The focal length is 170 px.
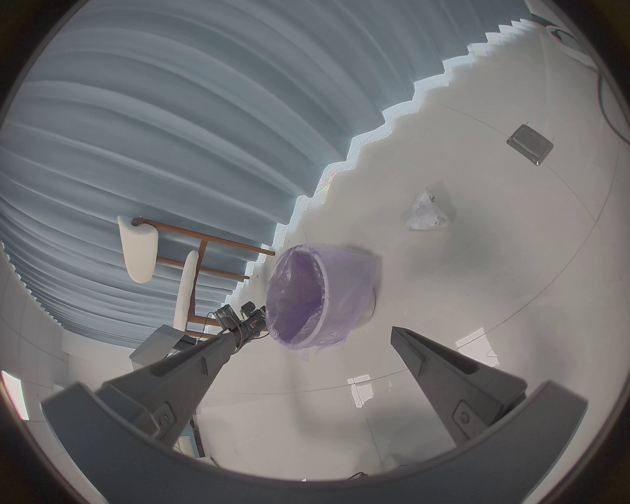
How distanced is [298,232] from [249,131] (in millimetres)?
501

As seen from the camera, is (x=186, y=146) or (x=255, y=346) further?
(x=255, y=346)

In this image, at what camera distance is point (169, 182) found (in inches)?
22.37

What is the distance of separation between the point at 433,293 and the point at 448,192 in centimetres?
27.6

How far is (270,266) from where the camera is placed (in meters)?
0.96

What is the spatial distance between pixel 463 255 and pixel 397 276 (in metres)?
0.18

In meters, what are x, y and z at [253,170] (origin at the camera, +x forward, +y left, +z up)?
(0.673, 0.263, 0.352)

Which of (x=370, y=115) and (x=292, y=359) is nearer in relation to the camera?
(x=370, y=115)

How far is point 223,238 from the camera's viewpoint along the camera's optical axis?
809mm

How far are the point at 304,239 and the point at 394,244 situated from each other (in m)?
0.43

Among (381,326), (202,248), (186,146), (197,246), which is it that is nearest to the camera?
(381,326)

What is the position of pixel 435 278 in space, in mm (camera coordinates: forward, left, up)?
(364, -303, -66)

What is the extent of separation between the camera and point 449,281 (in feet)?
1.11

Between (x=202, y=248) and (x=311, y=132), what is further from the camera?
(x=202, y=248)

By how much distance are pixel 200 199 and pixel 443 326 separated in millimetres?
989

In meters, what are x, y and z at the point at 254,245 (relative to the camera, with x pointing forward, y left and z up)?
(0.931, 0.335, 0.034)

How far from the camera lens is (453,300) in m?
0.32

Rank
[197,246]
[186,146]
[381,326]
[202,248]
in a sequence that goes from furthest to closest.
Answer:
1. [197,246]
2. [202,248]
3. [186,146]
4. [381,326]

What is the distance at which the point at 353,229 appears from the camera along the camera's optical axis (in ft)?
1.97

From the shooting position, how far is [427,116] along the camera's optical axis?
45.4 centimetres

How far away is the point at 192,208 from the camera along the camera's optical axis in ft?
2.15

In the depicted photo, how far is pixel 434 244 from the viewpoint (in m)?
0.39

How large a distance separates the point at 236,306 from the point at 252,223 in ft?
2.40
